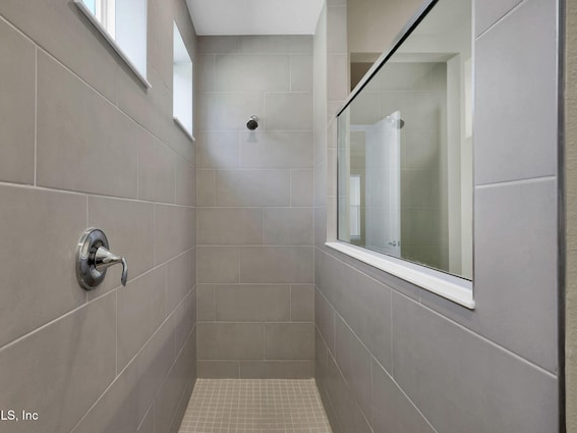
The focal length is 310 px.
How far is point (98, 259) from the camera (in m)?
0.737
